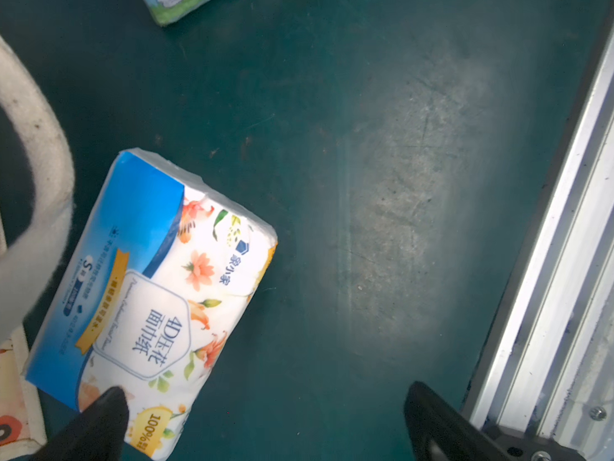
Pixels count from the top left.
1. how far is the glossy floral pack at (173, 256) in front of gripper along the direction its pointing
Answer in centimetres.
The glossy floral pack at (173, 256) is 4.5 cm ahead.
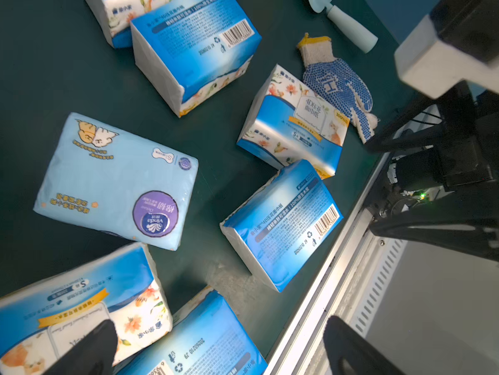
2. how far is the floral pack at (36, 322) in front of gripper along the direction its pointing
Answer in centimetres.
The floral pack at (36, 322) is 4.5 cm ahead.
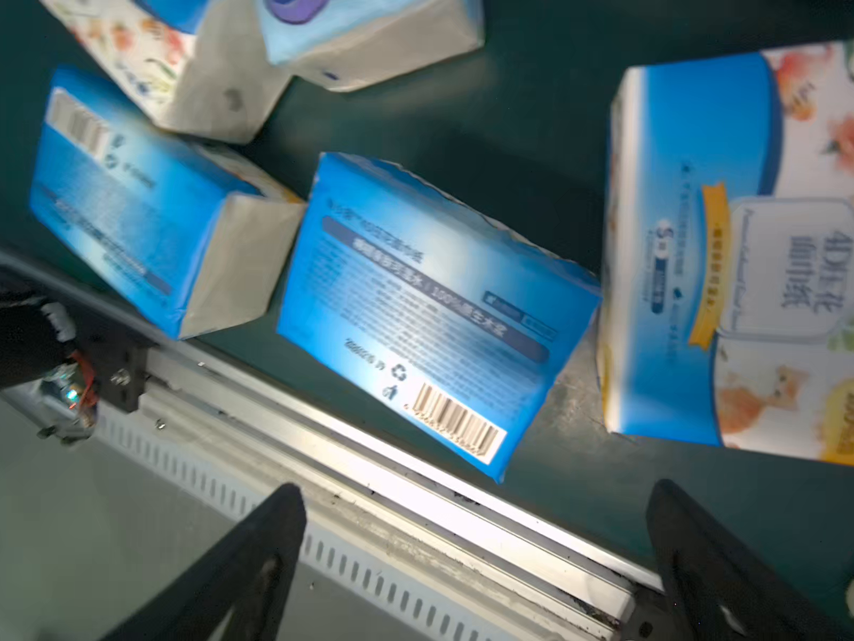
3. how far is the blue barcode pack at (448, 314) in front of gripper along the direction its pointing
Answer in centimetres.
The blue barcode pack at (448, 314) is 7.4 cm ahead.
